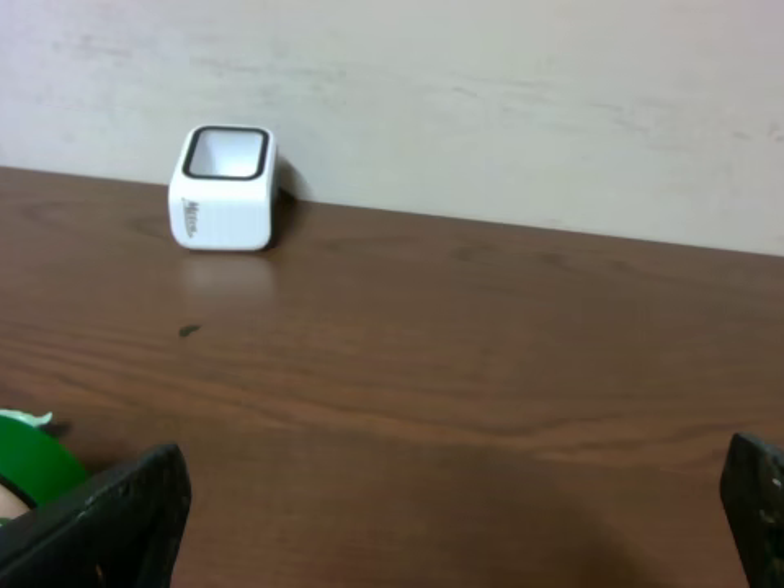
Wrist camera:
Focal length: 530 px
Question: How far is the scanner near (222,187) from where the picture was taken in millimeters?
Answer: around 458 millimetres

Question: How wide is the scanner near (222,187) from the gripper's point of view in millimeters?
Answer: around 86 millimetres

